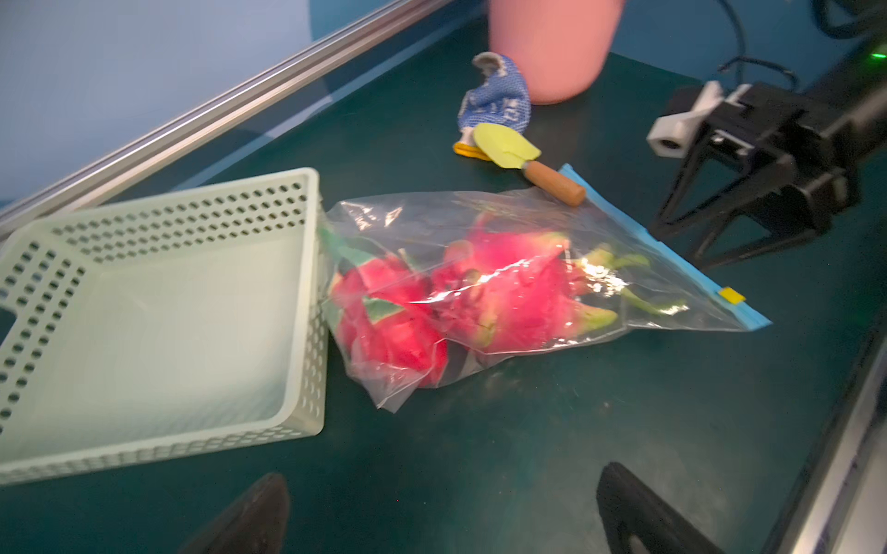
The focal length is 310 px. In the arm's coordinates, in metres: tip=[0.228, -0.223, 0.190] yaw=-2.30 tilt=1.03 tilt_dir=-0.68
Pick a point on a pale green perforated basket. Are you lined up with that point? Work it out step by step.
Pale green perforated basket: pixel (164, 347)
Spot straight below the gripper: (457, 491)
Gap right in the image ≈ -0.300 m
Gap up in the image ≈ 0.122 m
Image right, in the arm's axes = (cos(yaw), sin(yaw)) = (cos(-2.30), sin(-2.30)) = (-0.666, -0.746)
Image up, in the arm's axes = (-sin(yaw), cos(yaw)) = (0.746, -0.666)
Move = gap right × image right + gap up × image up = -0.300 × (-0.666, -0.746) + 0.122 × (0.746, -0.666) = (0.291, 0.143) m
Target = tip + move = (0.228, -0.223) + (0.291, 0.143) = (0.519, -0.080) m
Length of the move = √(0.291² + 0.143²) = 0.324 m
Lined up (within 0.02 m)? 0.324 ≥ 0.02, so no
